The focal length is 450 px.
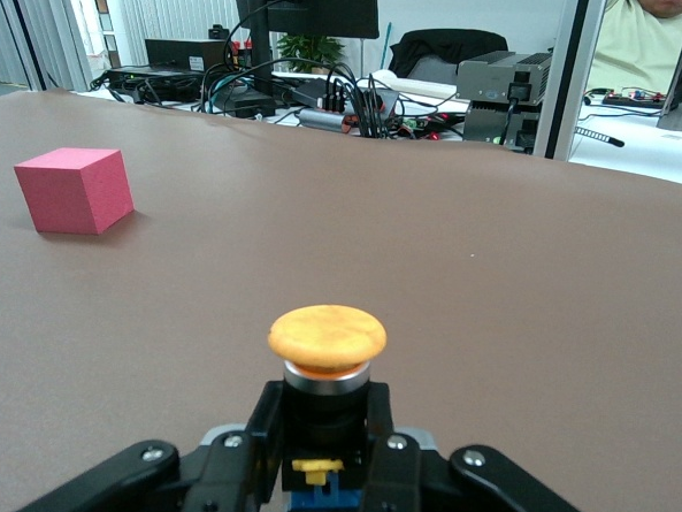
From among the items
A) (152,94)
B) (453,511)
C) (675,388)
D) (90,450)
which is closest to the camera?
(453,511)

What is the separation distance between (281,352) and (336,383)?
0.019 metres

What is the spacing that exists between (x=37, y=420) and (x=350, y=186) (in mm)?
357

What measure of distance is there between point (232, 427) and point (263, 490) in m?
0.020

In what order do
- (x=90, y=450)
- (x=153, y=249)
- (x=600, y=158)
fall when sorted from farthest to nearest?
(x=600, y=158), (x=153, y=249), (x=90, y=450)

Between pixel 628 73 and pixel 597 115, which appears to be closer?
pixel 597 115

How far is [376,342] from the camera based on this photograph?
0.453 feet

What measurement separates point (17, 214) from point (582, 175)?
23.47 inches

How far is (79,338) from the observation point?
26.8cm

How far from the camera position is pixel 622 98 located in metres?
1.010

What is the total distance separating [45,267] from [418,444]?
0.333 m

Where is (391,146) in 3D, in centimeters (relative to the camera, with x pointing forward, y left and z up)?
(63.8, -7.3, 15.7)

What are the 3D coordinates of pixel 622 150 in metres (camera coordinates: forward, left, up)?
(0.669, -0.434, 0.163)

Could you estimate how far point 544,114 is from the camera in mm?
514

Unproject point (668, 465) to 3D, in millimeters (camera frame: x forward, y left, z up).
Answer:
(187, -142, -91)

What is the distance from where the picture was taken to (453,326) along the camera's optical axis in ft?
0.904

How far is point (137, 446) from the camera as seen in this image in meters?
0.113

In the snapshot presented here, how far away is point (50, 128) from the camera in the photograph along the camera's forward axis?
750 millimetres

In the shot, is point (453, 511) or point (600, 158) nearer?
point (453, 511)

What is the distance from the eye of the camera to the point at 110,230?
39.8 centimetres

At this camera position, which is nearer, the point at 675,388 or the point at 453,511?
the point at 453,511

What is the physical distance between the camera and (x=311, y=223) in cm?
41.0

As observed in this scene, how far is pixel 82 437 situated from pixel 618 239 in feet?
1.336
